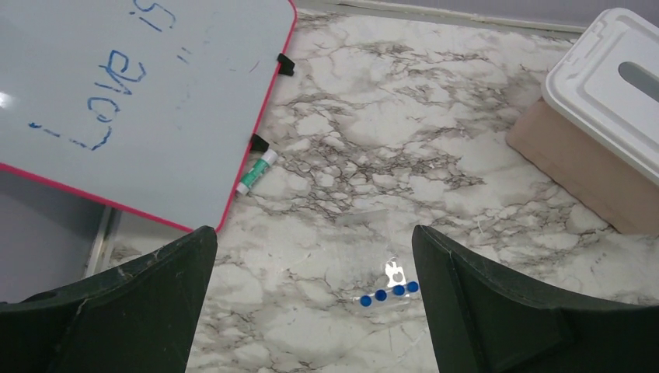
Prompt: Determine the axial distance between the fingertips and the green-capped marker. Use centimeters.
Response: roughly 25.9 cm

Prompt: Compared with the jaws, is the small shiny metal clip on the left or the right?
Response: right

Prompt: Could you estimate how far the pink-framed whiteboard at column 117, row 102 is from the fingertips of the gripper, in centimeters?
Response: roughly 34.4 cm

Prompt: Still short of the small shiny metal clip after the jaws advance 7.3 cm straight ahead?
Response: yes

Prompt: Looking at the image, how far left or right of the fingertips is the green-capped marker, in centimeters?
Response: 10.2 cm left

